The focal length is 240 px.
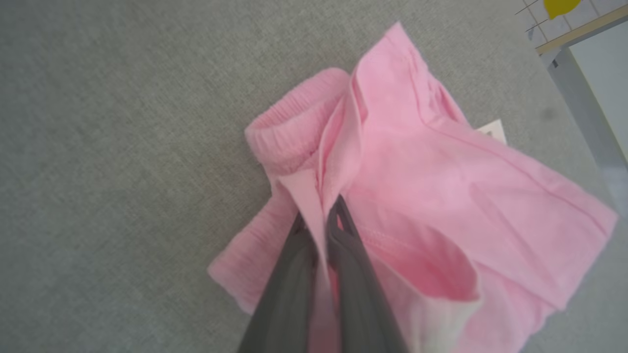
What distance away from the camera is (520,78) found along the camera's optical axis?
188mm

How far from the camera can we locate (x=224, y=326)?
118mm

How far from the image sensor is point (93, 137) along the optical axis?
4.18 inches

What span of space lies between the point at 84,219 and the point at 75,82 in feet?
0.203

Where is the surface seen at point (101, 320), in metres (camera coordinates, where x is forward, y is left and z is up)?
(0.107, 0.098, -0.067)

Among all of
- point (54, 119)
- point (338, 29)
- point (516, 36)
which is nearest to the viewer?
point (54, 119)

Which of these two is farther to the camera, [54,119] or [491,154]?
[491,154]

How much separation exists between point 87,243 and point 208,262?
5.4cm

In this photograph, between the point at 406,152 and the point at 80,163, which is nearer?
the point at 80,163

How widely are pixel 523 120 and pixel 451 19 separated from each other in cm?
9.5

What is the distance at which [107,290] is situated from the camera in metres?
0.107

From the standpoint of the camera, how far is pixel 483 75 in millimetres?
173

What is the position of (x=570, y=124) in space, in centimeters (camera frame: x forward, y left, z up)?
(20.7, -22.6, 4.5)

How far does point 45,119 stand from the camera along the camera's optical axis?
0.334 feet

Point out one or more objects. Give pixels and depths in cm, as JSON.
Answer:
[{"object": "folded garment", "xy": [417, 182], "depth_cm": 13.8}]

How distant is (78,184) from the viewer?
0.105 metres

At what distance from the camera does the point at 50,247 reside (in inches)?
4.04

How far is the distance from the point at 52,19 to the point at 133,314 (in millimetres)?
141
